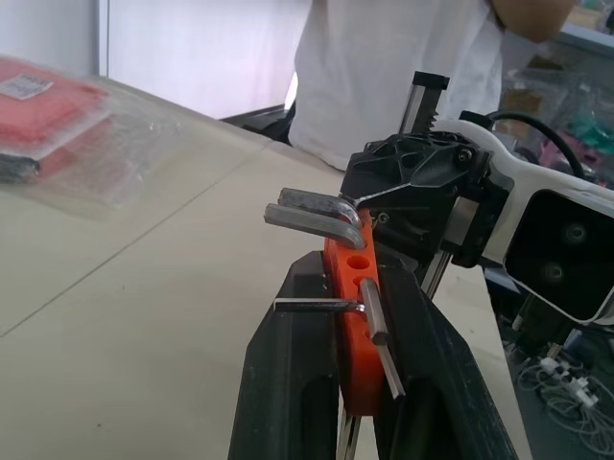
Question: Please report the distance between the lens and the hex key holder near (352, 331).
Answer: I'd say 6.5 cm.

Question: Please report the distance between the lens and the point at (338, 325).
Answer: I'd say 7.0 cm.

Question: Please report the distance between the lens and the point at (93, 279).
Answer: I'd say 31.8 cm.

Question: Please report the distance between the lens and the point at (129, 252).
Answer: I'd say 35.9 cm.

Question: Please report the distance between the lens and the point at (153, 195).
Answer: I'd say 45.1 cm.

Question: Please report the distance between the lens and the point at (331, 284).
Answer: I'd say 7.8 cm.

